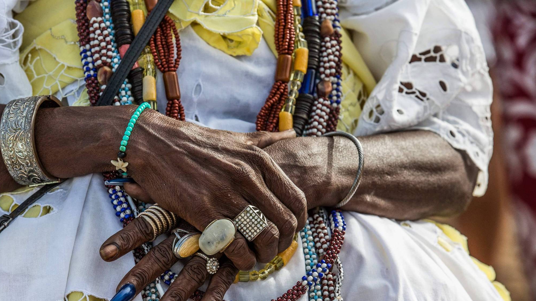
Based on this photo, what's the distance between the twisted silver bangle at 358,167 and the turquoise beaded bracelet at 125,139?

19.2 centimetres

